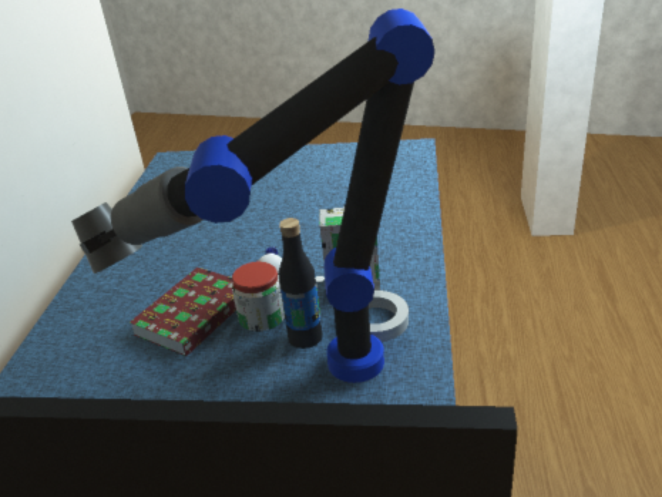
Pixel <335, 80> appears at a camera distance of 755 mm.
The book @ <187, 312> appears at a camera distance of 1192 mm.
Of the cup @ <93, 227> and the bottle @ <298, 289>, the one in front from the camera's view is the cup.
